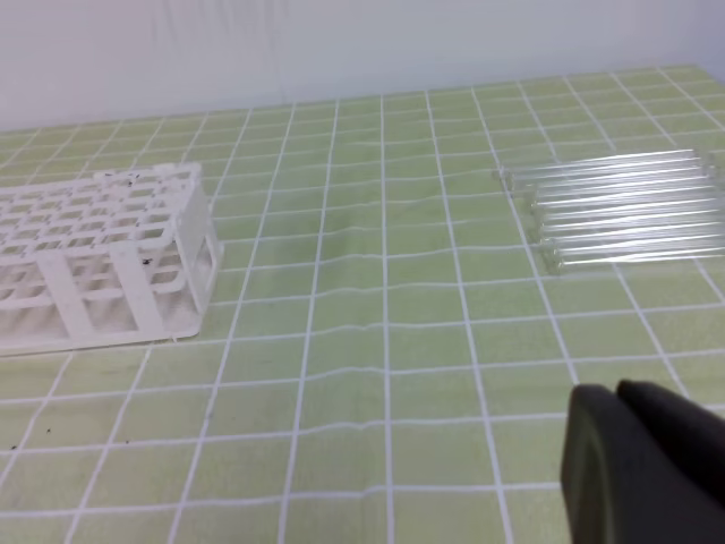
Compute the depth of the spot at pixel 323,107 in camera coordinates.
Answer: 72.6 centimeters.
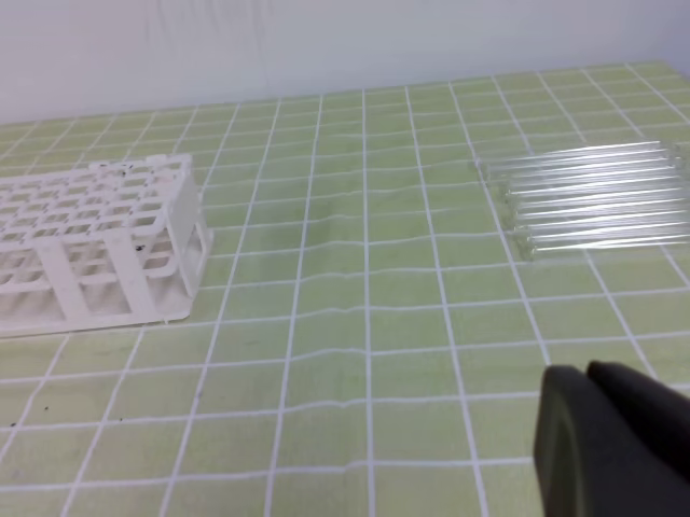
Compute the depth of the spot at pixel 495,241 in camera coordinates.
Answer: 44.5 centimeters.
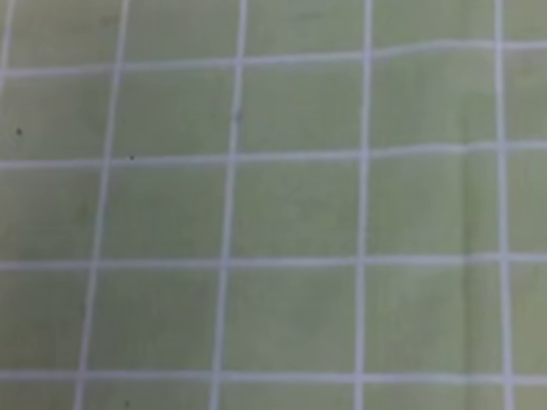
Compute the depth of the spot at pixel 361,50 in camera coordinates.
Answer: 36.0 centimeters.
